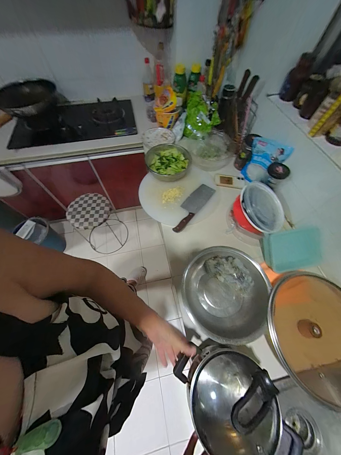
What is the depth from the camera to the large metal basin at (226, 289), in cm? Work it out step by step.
Opposite edges: (226, 246), (226, 344)
True span across the line of sight ≈ 32.5 cm
Span in the image = 344 - 246 = 98 px
Focal length ≈ 160 px
Depth = focal length · true span / span in the image = 160 · 32.5 / 98 = 53.1 cm
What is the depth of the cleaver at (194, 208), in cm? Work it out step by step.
Opposite edges: (210, 187), (172, 230)
True span across the line of sight ≈ 25.2 cm
Span in the image = √((210 - 172)² + (230 - 187)²) = 57 px
Depth = focal length · true span / span in the image = 160 · 25.2 / 57 = 70.7 cm
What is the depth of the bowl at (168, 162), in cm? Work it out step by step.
Opposite edges: (145, 161), (191, 161)
True span across the line of sight ≈ 23.1 cm
Span in the image = 191 - 145 = 46 px
Depth = focal length · true span / span in the image = 160 · 23.1 / 46 = 80.3 cm
